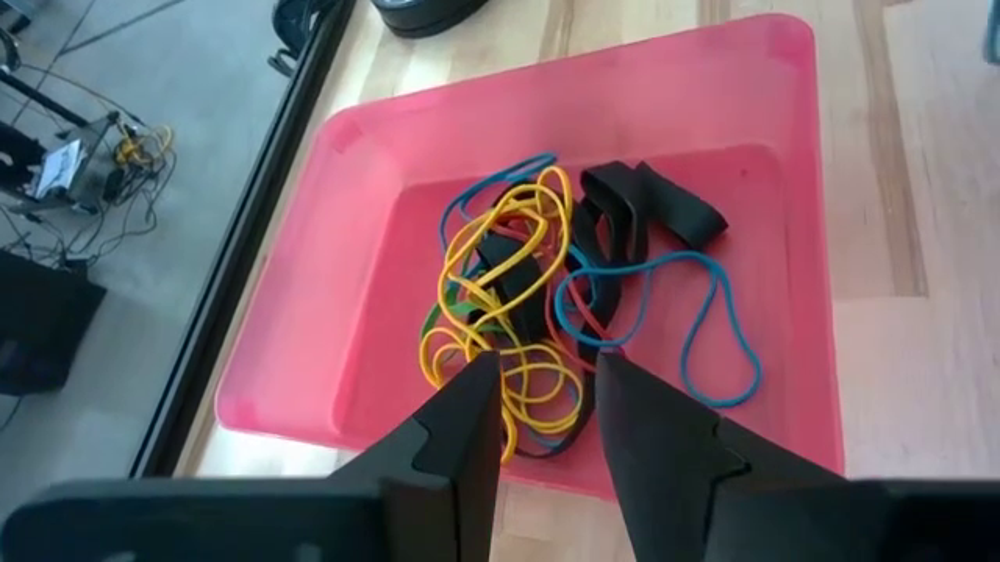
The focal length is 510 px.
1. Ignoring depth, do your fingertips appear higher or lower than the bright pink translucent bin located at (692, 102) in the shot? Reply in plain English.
The fingertips are lower in the shot.
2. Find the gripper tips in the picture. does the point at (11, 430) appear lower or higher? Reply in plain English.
The point at (11, 430) is lower in the picture.
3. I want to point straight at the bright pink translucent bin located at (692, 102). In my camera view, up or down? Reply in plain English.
Pointing the TCP at the bright pink translucent bin means moving it in the image up.
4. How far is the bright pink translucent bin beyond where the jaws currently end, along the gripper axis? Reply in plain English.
To be level with the bright pink translucent bin, the gripper must still advance 0.152 m.
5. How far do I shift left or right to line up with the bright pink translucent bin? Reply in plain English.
The left/right gap between the gripper fingers and the bright pink translucent bin measures 0.077 m to the right.
